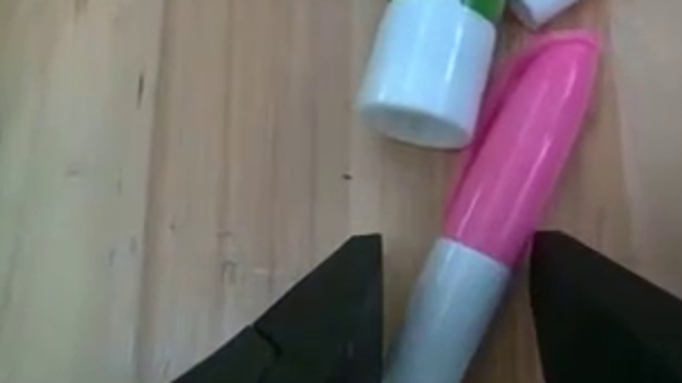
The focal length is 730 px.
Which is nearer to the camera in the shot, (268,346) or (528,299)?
(268,346)

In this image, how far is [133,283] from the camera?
0.398 feet

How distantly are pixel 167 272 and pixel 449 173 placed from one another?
0.048m

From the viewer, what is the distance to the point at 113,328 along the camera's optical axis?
12.0cm

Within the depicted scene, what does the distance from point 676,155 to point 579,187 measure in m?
0.016

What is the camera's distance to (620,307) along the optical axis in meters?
0.077

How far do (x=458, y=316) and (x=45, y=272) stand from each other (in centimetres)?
6.8

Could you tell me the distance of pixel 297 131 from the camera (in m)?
0.123

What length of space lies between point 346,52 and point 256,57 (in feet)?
0.052

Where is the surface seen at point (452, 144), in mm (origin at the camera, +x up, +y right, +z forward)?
(7, 18, 113)

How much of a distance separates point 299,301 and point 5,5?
0.092 m

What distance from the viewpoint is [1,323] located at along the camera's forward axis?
0.123 metres

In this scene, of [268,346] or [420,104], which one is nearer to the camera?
[268,346]

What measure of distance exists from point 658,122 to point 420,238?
0.043 m

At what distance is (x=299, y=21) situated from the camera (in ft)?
0.417

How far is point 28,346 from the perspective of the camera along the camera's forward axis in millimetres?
122

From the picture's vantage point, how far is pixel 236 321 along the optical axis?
0.117m

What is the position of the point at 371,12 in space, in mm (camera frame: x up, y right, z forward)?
(31, 5, 125)

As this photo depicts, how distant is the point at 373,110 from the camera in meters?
0.109

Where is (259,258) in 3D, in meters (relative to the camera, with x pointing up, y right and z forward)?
(-0.011, -0.013, 0.119)

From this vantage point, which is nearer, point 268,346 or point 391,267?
point 268,346

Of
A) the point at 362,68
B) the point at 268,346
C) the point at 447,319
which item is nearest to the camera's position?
the point at 268,346

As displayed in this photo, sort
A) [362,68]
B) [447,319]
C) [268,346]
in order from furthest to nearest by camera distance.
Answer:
[362,68] → [447,319] → [268,346]
